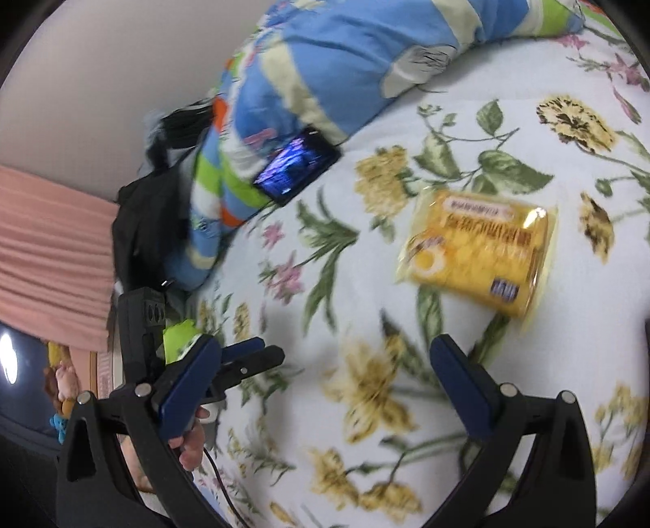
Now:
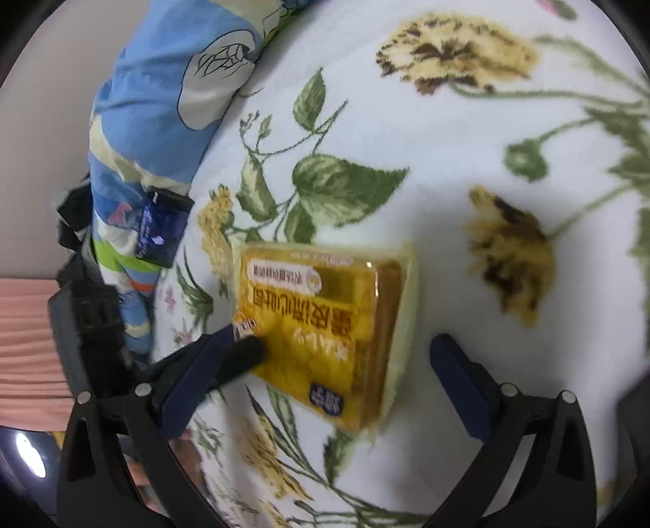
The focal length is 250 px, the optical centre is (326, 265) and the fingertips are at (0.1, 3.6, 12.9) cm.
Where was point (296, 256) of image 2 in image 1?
[493, 199]
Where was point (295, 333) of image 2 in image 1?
[487, 245]
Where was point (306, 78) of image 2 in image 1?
[485, 100]
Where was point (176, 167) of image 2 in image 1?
[346, 117]
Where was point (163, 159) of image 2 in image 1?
[343, 106]
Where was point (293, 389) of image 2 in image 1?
[475, 286]
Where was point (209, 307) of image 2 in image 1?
[351, 239]
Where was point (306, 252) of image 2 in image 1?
[500, 199]
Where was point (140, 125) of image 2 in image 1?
[345, 70]
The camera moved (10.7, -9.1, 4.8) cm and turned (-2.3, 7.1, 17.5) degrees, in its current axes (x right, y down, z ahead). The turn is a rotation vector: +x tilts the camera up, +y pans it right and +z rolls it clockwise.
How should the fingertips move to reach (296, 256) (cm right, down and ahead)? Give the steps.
In image 1: (493, 199)
Lens distortion: too large to triangulate
Depth ≈ 12.7 cm
Right of the camera = (x − centre x) × depth / focal length = (296 − 326) × 12.7 / 250 = -1.5 cm
Down from the camera = (y − centre y) × depth / focal length = (256 − 265) × 12.7 / 250 = -0.5 cm
Offset = (right, down, depth) − fingertips = (-1.5, -0.5, 12.7) − (0.1, 3.6, 12.9) = (-1.6, -4.1, -0.2) cm
Would the fingertips close on that exact spot? no
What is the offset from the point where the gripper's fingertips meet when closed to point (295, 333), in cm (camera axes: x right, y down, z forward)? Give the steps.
In image 1: (487, 245)
Lens distortion: too large to triangulate
Depth ≈ 12.4 cm
Right of the camera = (x − centre x) × depth / focal length = (295 − 326) × 12.4 / 250 = -1.5 cm
Down from the camera = (y − centre y) × depth / focal length = (333 − 265) × 12.4 / 250 = 3.4 cm
Offset = (right, down, depth) − fingertips = (-1.5, 3.4, 12.4) − (0.1, 3.6, 12.9) = (-1.6, -0.2, -0.5) cm
Would the fingertips close on that exact spot? yes
